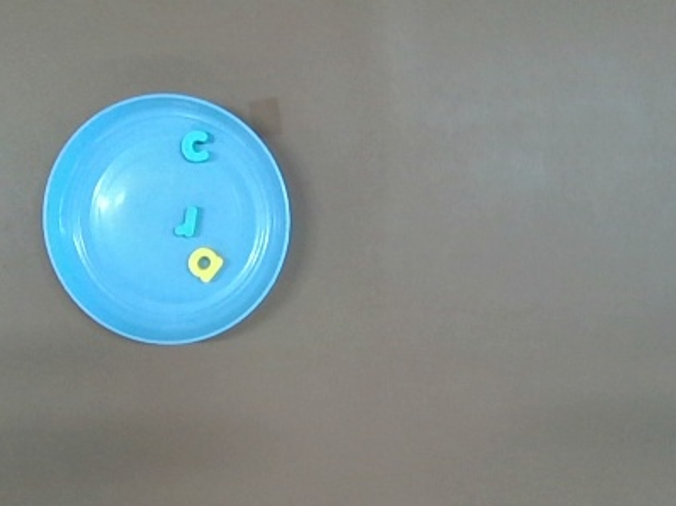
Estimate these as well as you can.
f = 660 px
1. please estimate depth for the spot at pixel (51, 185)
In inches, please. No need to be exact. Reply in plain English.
The distance from the camera to the spot at pixel (51, 185) is 20 inches.
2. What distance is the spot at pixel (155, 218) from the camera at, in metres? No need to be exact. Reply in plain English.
The distance from the camera to the spot at pixel (155, 218) is 0.53 metres.
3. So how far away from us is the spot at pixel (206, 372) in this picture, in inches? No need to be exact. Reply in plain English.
The camera is separated from the spot at pixel (206, 372) by 22 inches.
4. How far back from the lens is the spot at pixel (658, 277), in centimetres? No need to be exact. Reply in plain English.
The camera sees the spot at pixel (658, 277) at a depth of 56 centimetres.
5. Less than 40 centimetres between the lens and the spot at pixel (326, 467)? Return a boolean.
false
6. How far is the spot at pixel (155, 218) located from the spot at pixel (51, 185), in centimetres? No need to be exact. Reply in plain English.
The segment joining the spot at pixel (155, 218) and the spot at pixel (51, 185) has a length of 8 centimetres.
